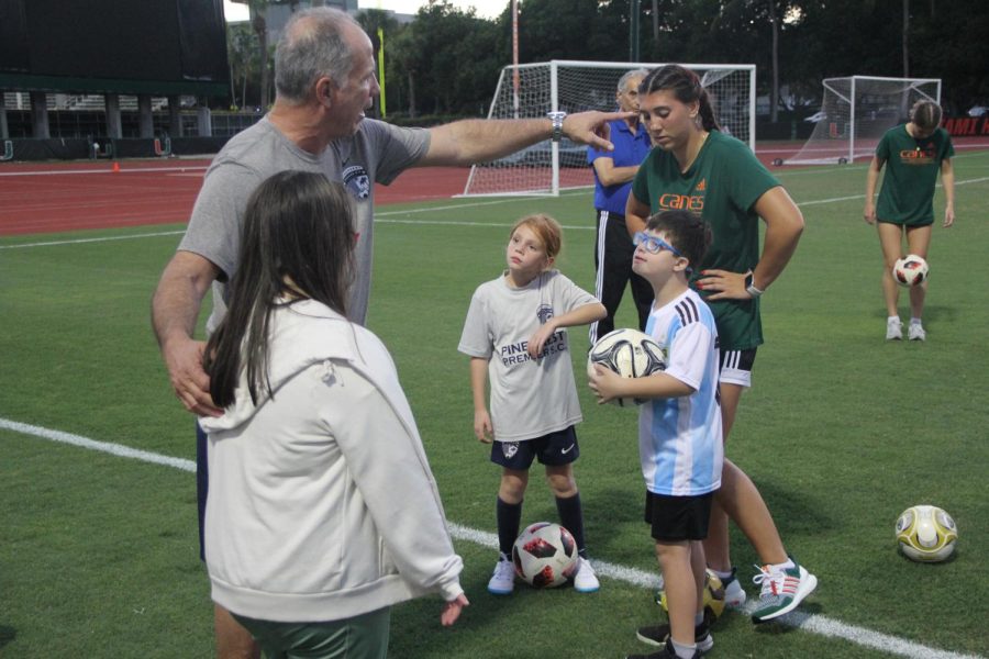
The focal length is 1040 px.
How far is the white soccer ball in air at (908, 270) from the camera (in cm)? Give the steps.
Edges: (892, 270), (929, 270)
True span ≈ 32.9 cm
Span in the image = 929 - 892 = 37 px
Depth = focal length × true span / span in the image = 1040 × 32.9 / 37 = 924.8 cm
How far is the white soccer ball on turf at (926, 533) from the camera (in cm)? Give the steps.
Edges: (894, 534), (958, 534)
True span ≈ 28.2 cm
Span in the image = 958 - 894 = 64 px
Depth = focal length × true span / span in the image = 1040 × 28.2 / 64 = 458.2 cm
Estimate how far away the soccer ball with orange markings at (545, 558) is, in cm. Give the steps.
Edges: (512, 556), (578, 556)
True span ≈ 29.0 cm
Span in the image = 578 - 512 = 66 px
Depth = focal length × true span / span in the image = 1040 × 29.0 / 66 = 457.0 cm
